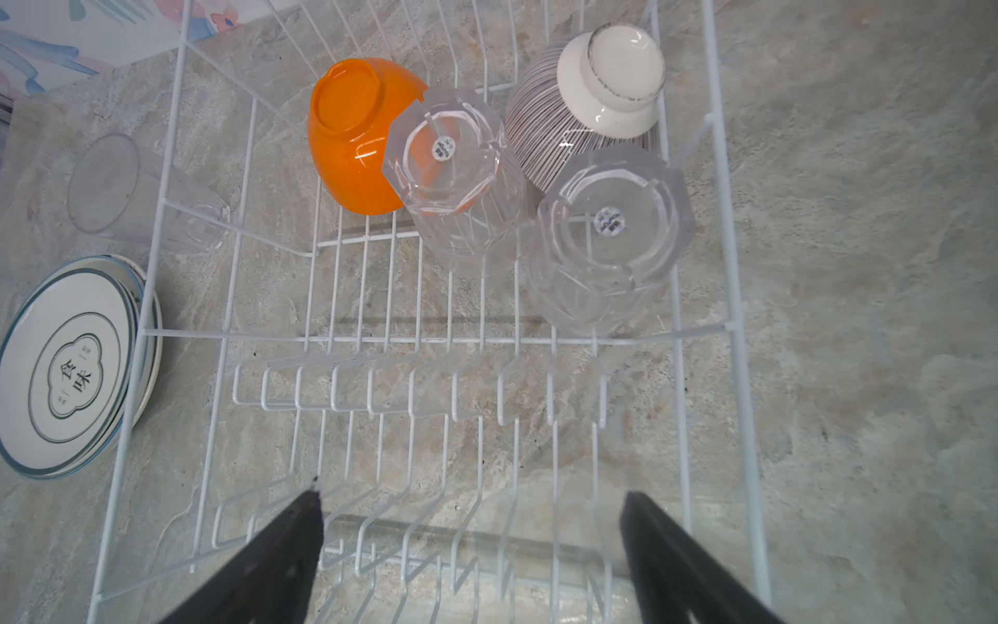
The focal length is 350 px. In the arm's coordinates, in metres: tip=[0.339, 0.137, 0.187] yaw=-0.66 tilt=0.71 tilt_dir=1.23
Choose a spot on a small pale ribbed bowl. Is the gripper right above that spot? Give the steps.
Small pale ribbed bowl: pixel (546, 133)
Spot straight below the gripper: (529, 434)
Offset right in the image ≈ 0.024 m
Offset up in the image ≈ 0.177 m
Image right, in the arm's axes = (cos(yaw), sin(yaw)) = (cos(-0.66), sin(-0.66)) = (0.790, -0.613)
Image up, in the arm's axes = (-sin(yaw), cos(yaw)) = (0.613, 0.790)
Move = offset right × image right + offset up × image up = 0.024 × (0.790, -0.613) + 0.177 × (0.613, 0.790) = (0.127, 0.125) m
Target = tip + move = (0.339, 0.137) + (0.127, 0.125) = (0.466, 0.262) m
Length of the move = √(0.127² + 0.125²) = 0.178 m
Lined up (within 0.02 m)? 0.178 ≥ 0.02, so no
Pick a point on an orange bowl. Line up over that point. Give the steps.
Orange bowl: pixel (365, 89)
Spot straight below the gripper: (529, 434)
Offset right in the image ≈ -0.098 m
Offset up in the image ≈ 0.224 m
Image right, in the arm's axes = (cos(yaw), sin(yaw)) = (cos(-0.66), sin(-0.66)) = (0.790, -0.613)
Image up, in the arm's axes = (-sin(yaw), cos(yaw)) = (0.613, 0.790)
Move = offset right × image right + offset up × image up = -0.098 × (0.790, -0.613) + 0.224 × (0.613, 0.790) = (0.060, 0.237) m
Target = tip + move = (0.339, 0.137) + (0.060, 0.237) = (0.399, 0.374) m
Length of the move = √(0.060² + 0.237²) = 0.244 m
Lined up before the move (within 0.02 m)? 0.244 ≥ 0.02, so no
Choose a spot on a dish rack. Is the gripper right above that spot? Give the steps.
Dish rack: pixel (386, 371)
Spot straight below the gripper: (529, 434)
Offset right in the image ≈ -0.119 m
Offset up in the image ≈ 0.046 m
Image right, in the arm's axes = (cos(yaw), sin(yaw)) = (cos(-0.66), sin(-0.66)) = (0.790, -0.613)
Image up, in the arm's axes = (-sin(yaw), cos(yaw)) = (0.613, 0.790)
Move = offset right × image right + offset up × image up = -0.119 × (0.790, -0.613) + 0.046 × (0.613, 0.790) = (-0.066, 0.109) m
Target = tip + move = (0.339, 0.137) + (-0.066, 0.109) = (0.273, 0.246) m
Length of the move = √((-0.066)² + 0.109²) = 0.127 m
Lined up (within 0.02 m)? 0.127 ≥ 0.02, so no
